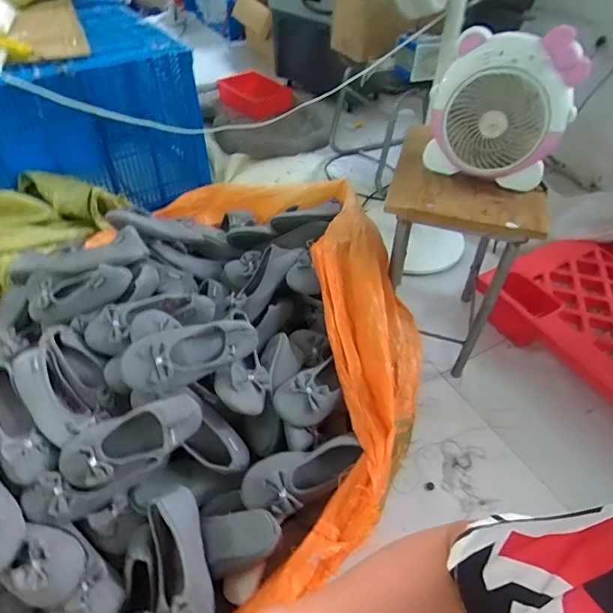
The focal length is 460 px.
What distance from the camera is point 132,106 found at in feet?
5.419

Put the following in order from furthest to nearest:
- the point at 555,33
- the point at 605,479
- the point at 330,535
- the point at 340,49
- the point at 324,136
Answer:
the point at 324,136 → the point at 340,49 → the point at 605,479 → the point at 555,33 → the point at 330,535

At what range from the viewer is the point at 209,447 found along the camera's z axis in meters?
0.810

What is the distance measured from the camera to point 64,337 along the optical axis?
0.869 metres

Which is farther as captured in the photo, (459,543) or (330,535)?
(330,535)

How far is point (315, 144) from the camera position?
2077 mm

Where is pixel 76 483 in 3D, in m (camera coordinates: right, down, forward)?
(-0.379, 0.292, 0.751)

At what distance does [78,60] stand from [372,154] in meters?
1.258

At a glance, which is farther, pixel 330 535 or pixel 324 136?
pixel 324 136

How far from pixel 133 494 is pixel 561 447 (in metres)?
1.051

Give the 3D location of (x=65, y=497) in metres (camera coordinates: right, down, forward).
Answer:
(-0.394, 0.312, 0.745)

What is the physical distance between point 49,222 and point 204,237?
469 millimetres

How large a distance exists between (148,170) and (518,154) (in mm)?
1226

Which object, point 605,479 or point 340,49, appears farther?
point 340,49

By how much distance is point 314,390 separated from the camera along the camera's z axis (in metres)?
0.813

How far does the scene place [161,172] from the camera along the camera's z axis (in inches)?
65.96

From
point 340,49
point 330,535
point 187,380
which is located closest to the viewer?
point 330,535

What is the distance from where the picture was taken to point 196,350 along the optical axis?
2.702 feet

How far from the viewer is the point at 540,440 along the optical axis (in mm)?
1215

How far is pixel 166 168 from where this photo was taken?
1.686 meters

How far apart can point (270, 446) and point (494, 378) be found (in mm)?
716

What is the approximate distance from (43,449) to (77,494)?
0.312ft

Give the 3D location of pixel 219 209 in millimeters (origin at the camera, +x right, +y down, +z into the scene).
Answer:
(-274, -308, 1443)
